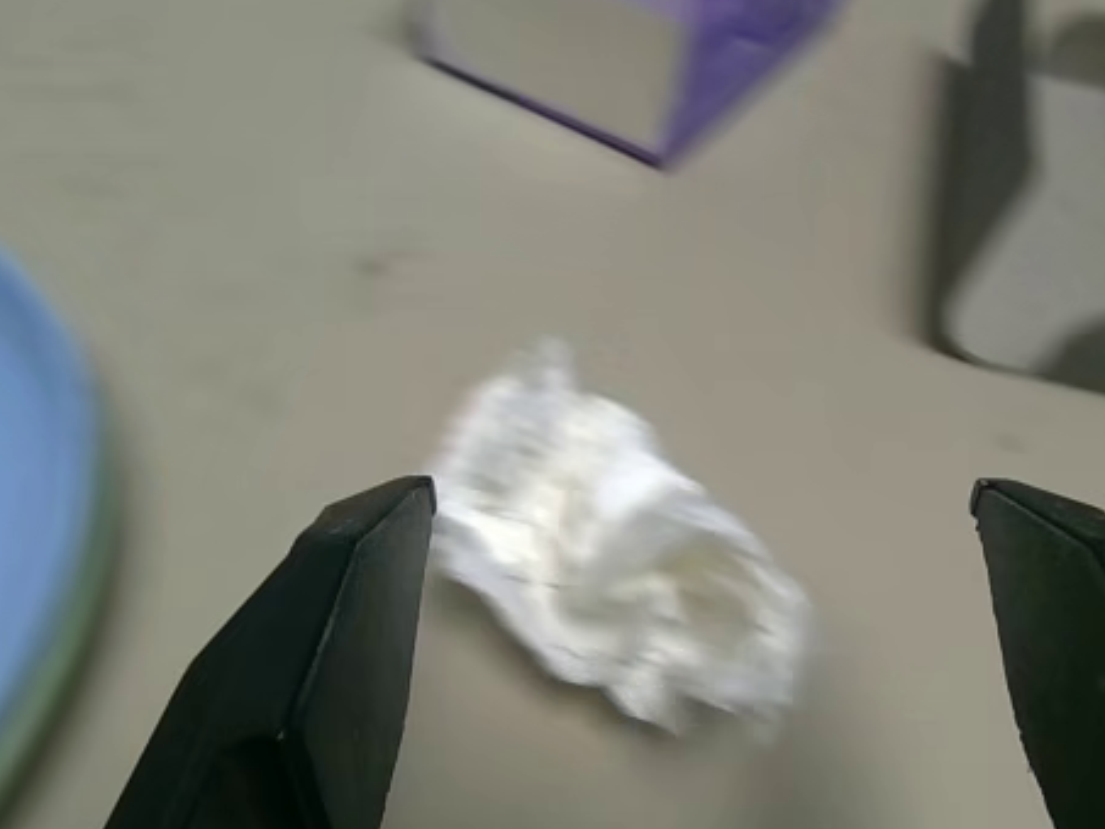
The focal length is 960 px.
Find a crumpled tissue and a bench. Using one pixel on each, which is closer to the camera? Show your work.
Crumpled tissue: pixel (625, 562), depth ≈ 16.7 cm
Bench: pixel (225, 186), depth ≈ 26.6 cm
Depths: 16.7 < 26.6
Closer: crumpled tissue
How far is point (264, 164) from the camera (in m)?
0.274
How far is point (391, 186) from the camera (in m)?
0.271
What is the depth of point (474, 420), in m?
0.190
